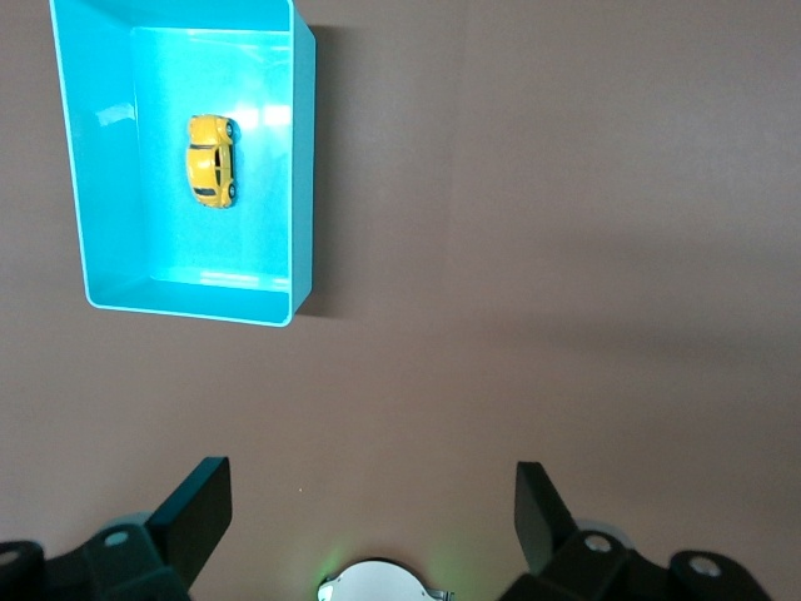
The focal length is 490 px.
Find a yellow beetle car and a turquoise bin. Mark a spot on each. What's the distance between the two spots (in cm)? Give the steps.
Yellow beetle car: at (209, 155), depth ~ 54.5 cm
Turquoise bin: at (145, 65), depth ~ 56.2 cm
Difference across the image ~ 13.8 cm
Depth difference = 56.2 - 54.5 = 1.7 cm
Straight-line distance = sqrt(difference across the image**2 + depth difference**2) = sqrt(13.8**2 + 1.7**2) = 13.9 cm
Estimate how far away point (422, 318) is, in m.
0.605
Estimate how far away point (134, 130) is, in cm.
57.6
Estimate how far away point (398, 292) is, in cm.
60.0
